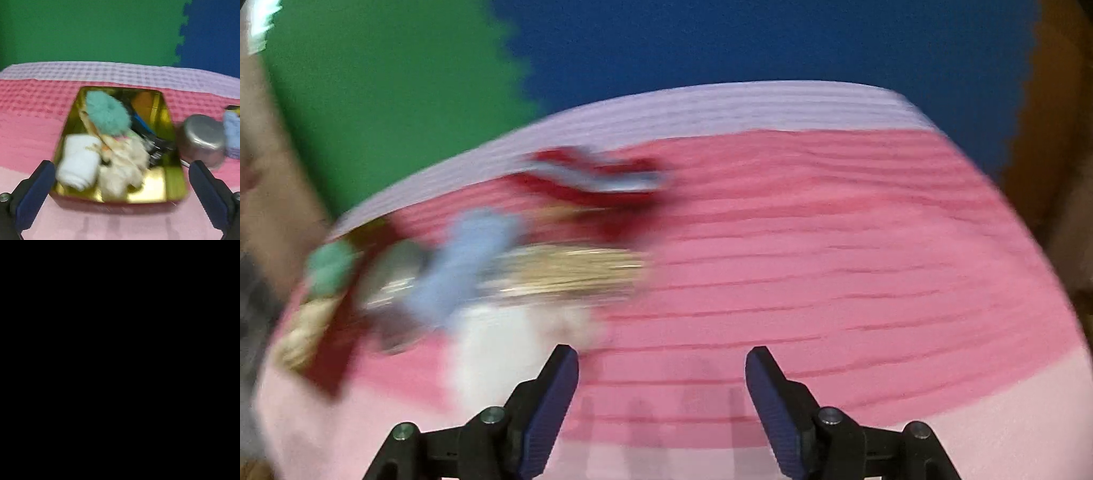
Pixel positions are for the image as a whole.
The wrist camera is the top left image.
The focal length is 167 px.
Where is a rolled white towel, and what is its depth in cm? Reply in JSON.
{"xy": [77, 163], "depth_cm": 20.5}
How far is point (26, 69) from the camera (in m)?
0.494
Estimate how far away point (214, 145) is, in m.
0.243
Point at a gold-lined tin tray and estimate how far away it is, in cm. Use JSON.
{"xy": [173, 185], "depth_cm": 21.2}
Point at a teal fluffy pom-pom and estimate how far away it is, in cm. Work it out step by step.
Position in the image: (107, 115)
Opposite edges: (89, 90), (123, 135)
Span in the image = sqrt((123 - 89)**2 + (135 - 90)**2) = 56 px
True span ~ 9.2 cm
Depth = focal length * true span / span in the image = 167 * 9.2 / 56 = 27.4 cm
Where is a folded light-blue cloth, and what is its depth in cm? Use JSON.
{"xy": [234, 138], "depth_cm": 26.4}
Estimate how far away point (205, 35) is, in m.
0.465
